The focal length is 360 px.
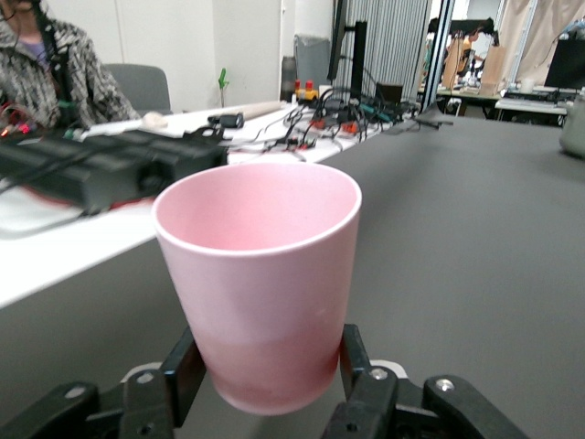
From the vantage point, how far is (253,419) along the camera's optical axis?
21.0 cm

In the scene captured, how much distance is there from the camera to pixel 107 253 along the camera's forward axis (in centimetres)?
38.1

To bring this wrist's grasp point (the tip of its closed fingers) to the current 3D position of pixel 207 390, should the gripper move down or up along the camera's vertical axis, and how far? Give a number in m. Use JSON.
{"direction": "down", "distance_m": 0.046}

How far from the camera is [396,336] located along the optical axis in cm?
28.0

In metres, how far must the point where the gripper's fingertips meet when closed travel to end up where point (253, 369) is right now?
0.057

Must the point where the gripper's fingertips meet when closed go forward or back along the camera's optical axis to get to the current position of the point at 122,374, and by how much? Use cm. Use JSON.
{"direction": "forward", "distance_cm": 7.1}

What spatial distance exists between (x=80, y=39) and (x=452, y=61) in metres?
2.625

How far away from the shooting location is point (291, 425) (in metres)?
0.207

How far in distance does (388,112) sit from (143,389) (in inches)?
52.10

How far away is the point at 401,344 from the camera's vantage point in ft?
0.893

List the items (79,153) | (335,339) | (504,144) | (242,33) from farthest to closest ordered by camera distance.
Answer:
(242,33) → (504,144) → (79,153) → (335,339)

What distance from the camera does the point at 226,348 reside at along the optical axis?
0.107 meters

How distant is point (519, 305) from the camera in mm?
324

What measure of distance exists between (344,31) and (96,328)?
3.933ft

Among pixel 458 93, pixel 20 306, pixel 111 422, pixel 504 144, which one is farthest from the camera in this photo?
pixel 458 93

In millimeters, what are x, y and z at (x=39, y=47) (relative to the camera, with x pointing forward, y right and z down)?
(1221, -887, -612)

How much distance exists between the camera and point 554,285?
0.356m

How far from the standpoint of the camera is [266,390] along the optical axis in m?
0.117

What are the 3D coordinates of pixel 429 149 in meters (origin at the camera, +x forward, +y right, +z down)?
(0.892, 0.338, -0.187)

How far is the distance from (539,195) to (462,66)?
2.711 meters

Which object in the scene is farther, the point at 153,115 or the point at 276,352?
the point at 153,115

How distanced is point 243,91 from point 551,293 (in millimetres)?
2676

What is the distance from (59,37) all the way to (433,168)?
4.693ft

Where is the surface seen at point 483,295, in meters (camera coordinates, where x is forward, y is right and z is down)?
(0.335, 0.179, 0.069)

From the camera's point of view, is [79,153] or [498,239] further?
[79,153]

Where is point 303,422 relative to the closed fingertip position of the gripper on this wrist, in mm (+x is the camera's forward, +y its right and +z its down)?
(45, 15, 56)

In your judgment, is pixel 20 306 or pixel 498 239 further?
pixel 498 239
